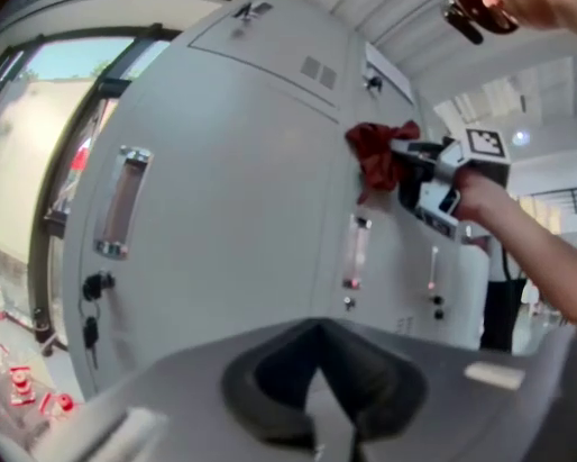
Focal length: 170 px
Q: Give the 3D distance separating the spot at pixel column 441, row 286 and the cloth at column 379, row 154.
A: 42.9 cm
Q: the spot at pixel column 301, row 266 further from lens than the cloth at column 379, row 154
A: no
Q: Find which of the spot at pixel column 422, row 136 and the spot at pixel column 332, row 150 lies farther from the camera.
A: the spot at pixel column 422, row 136
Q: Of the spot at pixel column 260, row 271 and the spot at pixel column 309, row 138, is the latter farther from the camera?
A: yes
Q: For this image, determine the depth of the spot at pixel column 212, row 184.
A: 16.9 cm
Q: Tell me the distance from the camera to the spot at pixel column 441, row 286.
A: 35.7 cm
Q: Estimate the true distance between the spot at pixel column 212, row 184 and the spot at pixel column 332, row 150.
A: 17.2 cm
